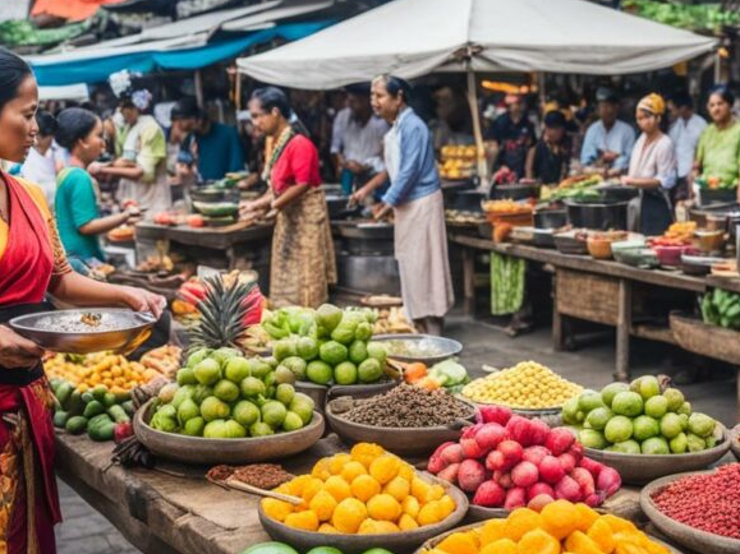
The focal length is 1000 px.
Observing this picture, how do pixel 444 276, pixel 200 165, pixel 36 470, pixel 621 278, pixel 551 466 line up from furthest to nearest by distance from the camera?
pixel 200 165 > pixel 444 276 > pixel 621 278 > pixel 36 470 > pixel 551 466

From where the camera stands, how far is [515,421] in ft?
8.50

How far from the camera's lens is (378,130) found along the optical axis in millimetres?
11146

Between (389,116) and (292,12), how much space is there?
4895 millimetres

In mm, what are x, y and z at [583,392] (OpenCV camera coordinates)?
(733, 397, 3395)

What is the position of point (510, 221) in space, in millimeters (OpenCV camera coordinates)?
(1224, -483, 8668)

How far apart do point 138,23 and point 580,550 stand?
18793 mm

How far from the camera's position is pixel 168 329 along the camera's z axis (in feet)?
17.2

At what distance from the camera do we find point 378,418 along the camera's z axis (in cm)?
302

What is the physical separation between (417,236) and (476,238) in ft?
3.68

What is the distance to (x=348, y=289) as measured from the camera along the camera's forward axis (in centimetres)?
878

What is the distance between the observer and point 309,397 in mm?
3413

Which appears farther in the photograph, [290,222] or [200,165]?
[200,165]

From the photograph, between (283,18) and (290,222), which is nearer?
(290,222)

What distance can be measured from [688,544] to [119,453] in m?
1.70

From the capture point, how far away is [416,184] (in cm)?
811

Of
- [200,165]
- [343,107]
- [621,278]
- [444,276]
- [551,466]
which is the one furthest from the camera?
[343,107]

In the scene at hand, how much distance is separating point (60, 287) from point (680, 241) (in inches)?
188

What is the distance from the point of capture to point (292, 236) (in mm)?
8002

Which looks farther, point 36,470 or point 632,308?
point 632,308

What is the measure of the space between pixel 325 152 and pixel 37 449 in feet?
37.0

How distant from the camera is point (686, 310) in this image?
7.75 metres

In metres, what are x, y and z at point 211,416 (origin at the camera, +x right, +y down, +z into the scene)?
(-0.46, 0.41, 2.96)
